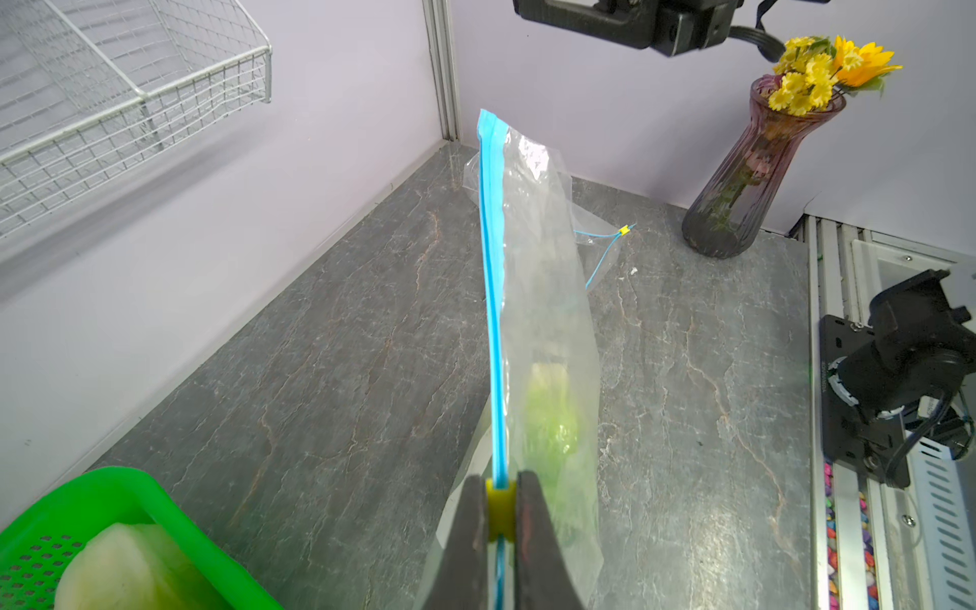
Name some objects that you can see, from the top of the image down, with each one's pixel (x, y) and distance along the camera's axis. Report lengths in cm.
- yellow flower: [875, 61]; 35.0 cm
- yellow flower: [819, 70]; 35.2 cm
- yellow flower: [792, 82]; 36.4 cm
- yellow flower: [820, 94]; 35.5 cm
- yellow flower: [780, 99]; 36.7 cm
- yellow flower: [800, 105]; 36.9 cm
- purple glass vase: [726, 218]; 50.8 cm
- cabbage: [124, 567]; 26.0 cm

